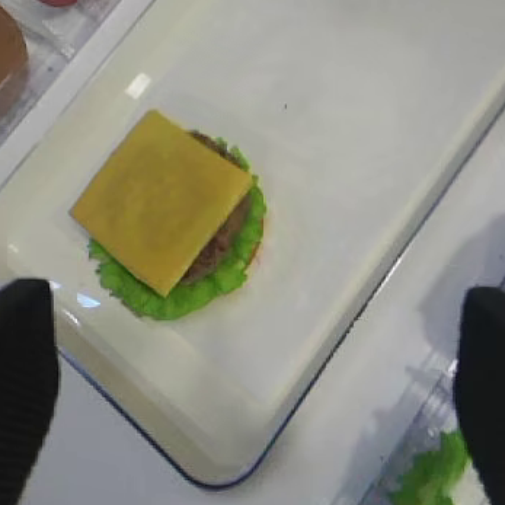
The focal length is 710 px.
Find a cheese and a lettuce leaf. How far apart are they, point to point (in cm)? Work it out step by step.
Cheese: at (162, 195), depth: about 41.3 cm
Lettuce leaf: at (187, 297), depth: about 40.6 cm
Difference across the image: about 6.0 cm
Depth difference = 41.3 - 40.6 = 0.7 cm
Straight-line distance = sqrt(difference across the image^2 + depth difference^2) = sqrt(6.0^2 + 0.7^2) = 6.0 cm
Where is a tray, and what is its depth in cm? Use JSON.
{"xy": [307, 38], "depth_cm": 48.6}
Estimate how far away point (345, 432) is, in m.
0.38
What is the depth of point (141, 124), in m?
0.44
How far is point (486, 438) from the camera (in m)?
0.11
